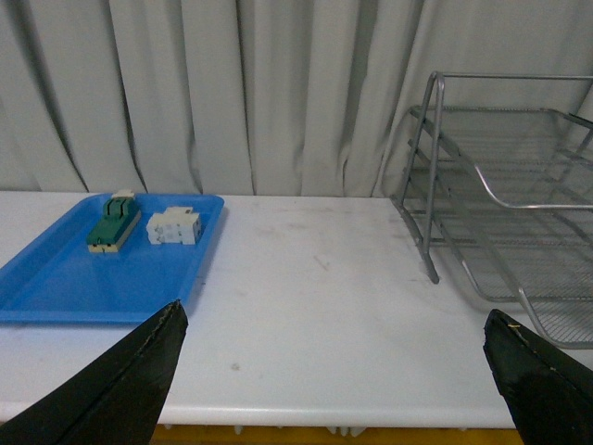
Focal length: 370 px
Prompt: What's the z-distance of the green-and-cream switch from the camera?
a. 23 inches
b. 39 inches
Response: a.

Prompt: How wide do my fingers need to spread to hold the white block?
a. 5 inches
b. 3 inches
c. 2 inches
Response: b.

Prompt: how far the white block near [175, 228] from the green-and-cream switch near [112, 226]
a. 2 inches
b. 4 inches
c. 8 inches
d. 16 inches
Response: b.

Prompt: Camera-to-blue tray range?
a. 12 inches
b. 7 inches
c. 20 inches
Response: c.

